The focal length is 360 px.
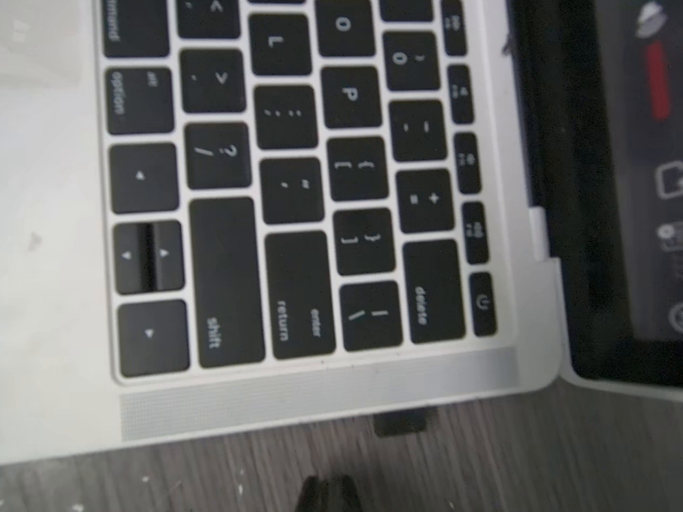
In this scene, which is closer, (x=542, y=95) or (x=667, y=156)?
(x=667, y=156)

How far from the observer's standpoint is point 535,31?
4.36 inches

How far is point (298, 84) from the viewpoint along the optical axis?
100 millimetres

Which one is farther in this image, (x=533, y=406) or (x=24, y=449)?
(x=533, y=406)

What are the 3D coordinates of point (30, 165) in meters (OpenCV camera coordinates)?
(-0.075, -0.020, 0.088)

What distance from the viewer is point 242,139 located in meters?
0.10

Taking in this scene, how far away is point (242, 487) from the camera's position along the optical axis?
9.3cm

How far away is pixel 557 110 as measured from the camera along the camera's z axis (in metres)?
0.10

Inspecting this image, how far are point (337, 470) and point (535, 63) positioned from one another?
12.2 centimetres

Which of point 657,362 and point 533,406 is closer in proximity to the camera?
point 657,362

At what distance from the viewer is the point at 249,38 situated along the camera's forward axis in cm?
10.0

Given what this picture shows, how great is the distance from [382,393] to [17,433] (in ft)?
0.29

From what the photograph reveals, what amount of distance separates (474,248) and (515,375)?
3.6 centimetres

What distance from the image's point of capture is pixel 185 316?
3.51 inches

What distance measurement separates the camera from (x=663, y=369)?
0.08 meters

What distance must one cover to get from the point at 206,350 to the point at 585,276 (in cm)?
10.0

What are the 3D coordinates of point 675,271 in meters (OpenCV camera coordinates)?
(0.073, 0.004, 0.081)

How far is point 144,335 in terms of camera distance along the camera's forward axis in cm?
8.7

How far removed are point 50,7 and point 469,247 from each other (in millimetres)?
121

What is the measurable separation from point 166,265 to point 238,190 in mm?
25

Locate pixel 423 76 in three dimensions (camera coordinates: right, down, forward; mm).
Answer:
(23, -47, 107)
